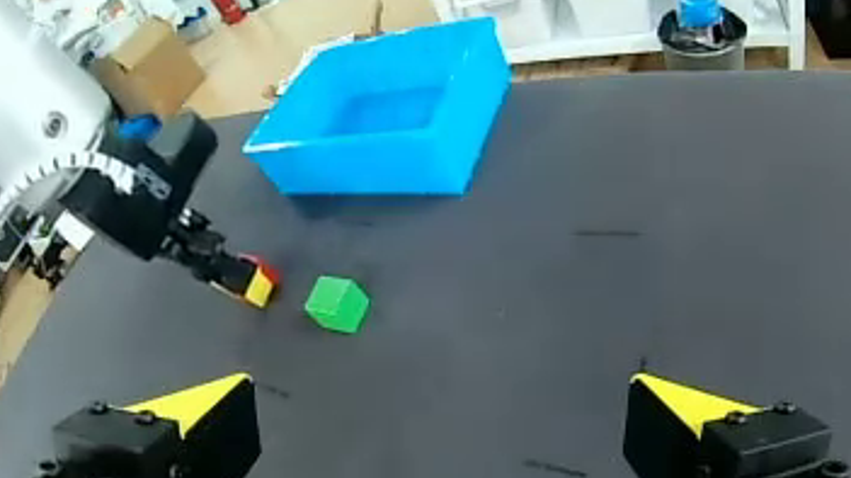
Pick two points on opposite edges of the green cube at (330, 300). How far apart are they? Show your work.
True size ≈ 4.4 cm
Endpoints: (311, 292), (367, 316)
Size in the image = √((367 − 311)² + (316 − 292)²) = 61 px
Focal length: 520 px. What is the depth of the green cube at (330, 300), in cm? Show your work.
Distance from the camera = focal length × true size / size in the image = 520 × 4.4 / 61 = 37.5 cm
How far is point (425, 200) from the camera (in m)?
0.431
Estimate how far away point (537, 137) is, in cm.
43.3
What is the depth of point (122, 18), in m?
3.301
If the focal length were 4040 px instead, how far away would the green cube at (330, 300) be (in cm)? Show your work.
Distance from the camera = focal length × true size / size in the image = 4040 × 4.4 / 61 = 291.4 cm
